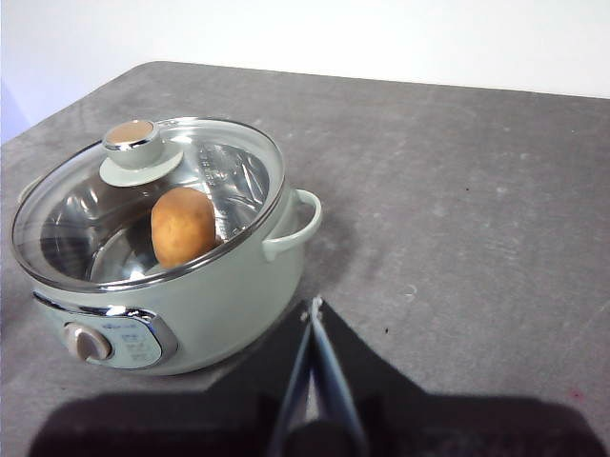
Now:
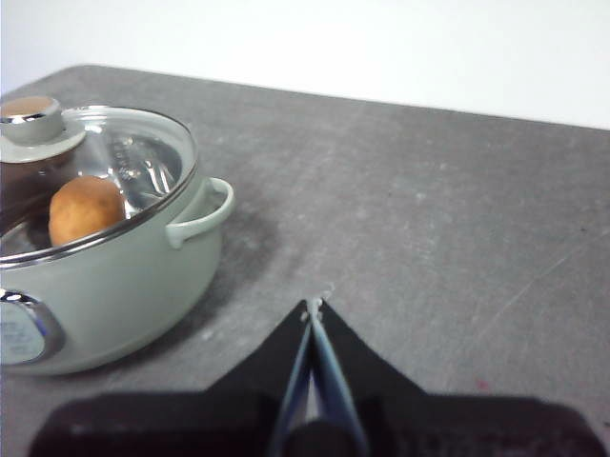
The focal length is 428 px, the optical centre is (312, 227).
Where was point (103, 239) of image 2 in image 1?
[208, 260]
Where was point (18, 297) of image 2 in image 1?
[136, 313]
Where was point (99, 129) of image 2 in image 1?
[189, 140]
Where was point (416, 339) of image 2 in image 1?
[504, 346]
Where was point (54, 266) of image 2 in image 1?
[166, 286]
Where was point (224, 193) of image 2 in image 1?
[311, 205]
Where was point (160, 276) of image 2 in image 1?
[257, 287]
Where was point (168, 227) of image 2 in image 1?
[264, 242]
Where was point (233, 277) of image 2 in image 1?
[315, 279]
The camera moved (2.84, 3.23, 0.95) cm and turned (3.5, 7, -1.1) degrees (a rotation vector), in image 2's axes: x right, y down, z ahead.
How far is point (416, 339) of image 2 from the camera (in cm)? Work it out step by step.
In image 1: (504, 346)
Lens distortion: small
Corrected for the turn = (504, 346) rotated by (-3.5, -7, 1.1) degrees = (445, 372)
Parallax in y = 372 - 339 = 33 px
Pixels from centre = 372 - 227 = 145 px
Depth = (focal length * move down - pixels from centre * move ahead) / parallax = (428 * 3.23 - 145 * 0.95) / 33 = (1382.44 - 137.75) / 33 = 1244.69 / 33 = 37.7 cm
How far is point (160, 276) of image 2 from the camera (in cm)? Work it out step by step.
In image 1: (257, 287)
Lens distortion: small
Corrected for the turn = (257, 287) rotated by (-3.5, -7, 1.1) degrees = (200, 314)
Parallax in x = 200 - 160 = 40 px
Pixels from centre = 200 - 312 = -112 px
Depth = (focal length * move right - pixels from centre * move ahead) / parallax = (428 * 2.84 - (-112) * 0.95) / 40 = (1215.52 - (-106.4)) / 40 = 1321.92 / 40 = 33.0 cm
